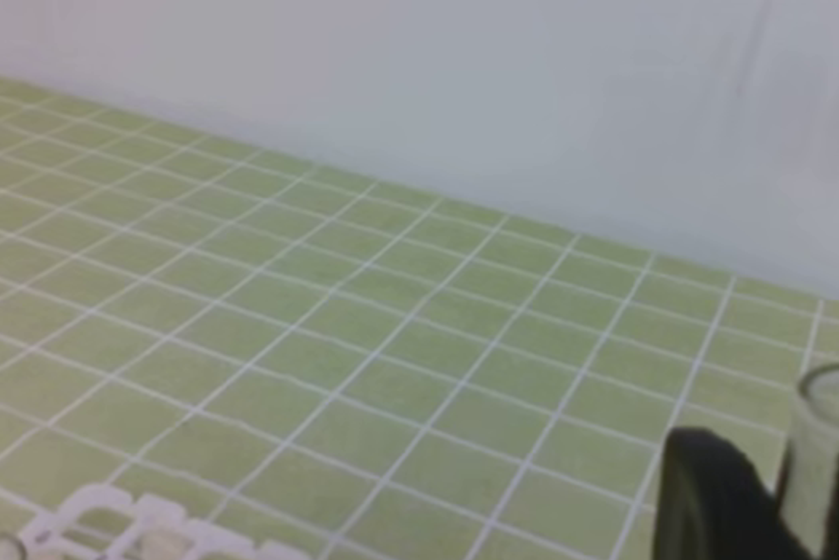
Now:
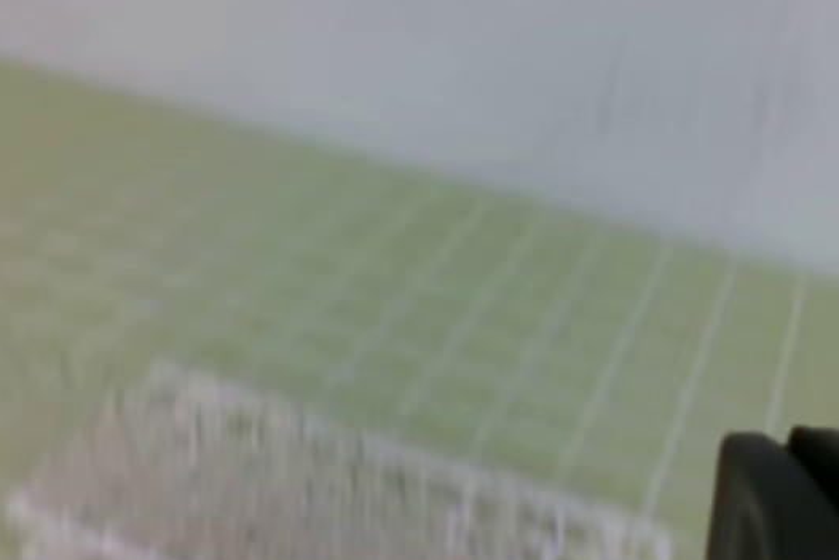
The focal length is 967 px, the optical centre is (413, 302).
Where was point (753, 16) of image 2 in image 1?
out of view
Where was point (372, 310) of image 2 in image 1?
[430, 386]
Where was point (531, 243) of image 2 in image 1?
[639, 300]
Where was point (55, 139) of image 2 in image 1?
[36, 172]
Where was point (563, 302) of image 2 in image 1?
[693, 378]
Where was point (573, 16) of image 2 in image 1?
[695, 3]
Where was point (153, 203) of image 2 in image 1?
[148, 246]
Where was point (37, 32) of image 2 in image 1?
[31, 55]
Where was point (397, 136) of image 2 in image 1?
[459, 168]
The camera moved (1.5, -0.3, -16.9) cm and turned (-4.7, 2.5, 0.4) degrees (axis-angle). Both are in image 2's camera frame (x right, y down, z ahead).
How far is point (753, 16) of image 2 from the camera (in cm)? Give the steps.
In image 1: out of view, so can't triangulate
Estimated depth ≈ 63.5 cm
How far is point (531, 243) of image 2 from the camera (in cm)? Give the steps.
In image 1: (639, 300)
Lens distortion: small
Corrected for the turn = (639, 300) rotated by (4.7, -2.5, -0.4) degrees = (595, 219)
Disparity in x = 595 - 531 = 64 px
Pixels from centre = 595 - 413 = 182 px
Depth = (focal length * move right - pixels from centre * move ahead) / disparity = (967 * 1.5 - 182 * (-16.9)) / 64 = (1450.5 - (-3075.8)) / 64 = 4526.3 / 64 = 70.7 cm
